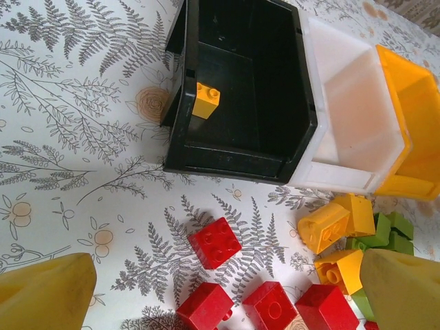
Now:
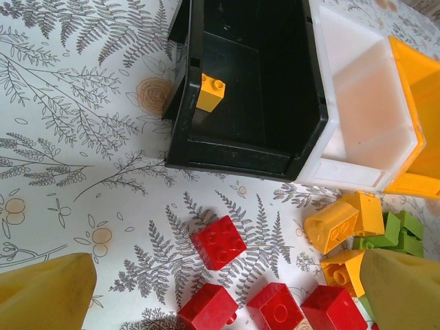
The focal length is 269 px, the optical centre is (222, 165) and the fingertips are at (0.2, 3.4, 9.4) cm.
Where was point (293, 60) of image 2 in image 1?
[285, 69]
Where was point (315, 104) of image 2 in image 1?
[305, 110]
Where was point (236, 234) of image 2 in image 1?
[232, 234]
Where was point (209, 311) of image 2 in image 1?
[205, 308]
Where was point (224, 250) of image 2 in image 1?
[220, 250]
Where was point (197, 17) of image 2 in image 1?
[192, 30]
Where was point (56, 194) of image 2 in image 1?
[60, 198]
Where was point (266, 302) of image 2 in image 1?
[261, 299]
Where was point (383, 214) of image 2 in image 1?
[374, 215]
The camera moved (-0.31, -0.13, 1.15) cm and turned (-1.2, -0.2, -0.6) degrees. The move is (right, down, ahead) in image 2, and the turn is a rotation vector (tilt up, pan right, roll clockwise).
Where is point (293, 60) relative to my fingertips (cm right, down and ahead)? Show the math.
Match in image 1: (285, 69)
Lens distortion: small
Without the rotation = (285, 69) rotated by (1.2, 0.2, 0.6) degrees = (288, 63)
Shift in x = 288 − 293 = -5 px, too small to triangulate
Depth by eye ≈ 25.3 cm
Right of the camera ≈ 6.8 cm
Down from the camera ≈ -10.0 cm
Offset = (right, down, depth) − fingertips = (6.8, -10.0, 25.3) − (0.2, 3.4, 9.4) = (6.6, -13.4, 15.9) cm
If I closed now, would that point be between the fingertips? no
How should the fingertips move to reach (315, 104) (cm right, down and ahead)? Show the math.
Match in image 1: (305, 110)
Lens distortion: small
Without the rotation = (305, 110) rotated by (1.2, 0.2, 0.6) degrees = (307, 105)
Shift in x = 307 − 315 = -8 px, too small to triangulate
Depth by eye ≈ 22.0 cm
Right of the camera = (x − centre x) × depth ÷ focal length = (315 − 222) × 22.0 ÷ 269 = 7.6 cm
Down from the camera = (y − centre y) × depth ÷ focal length = (104 − 165) × 22.0 ÷ 269 = -5.0 cm
Offset = (right, down, depth) − fingertips = (7.6, -5.0, 22.0) − (0.2, 3.4, 9.4) = (7.4, -8.4, 12.6) cm
If I closed now, would that point be between the fingertips? no
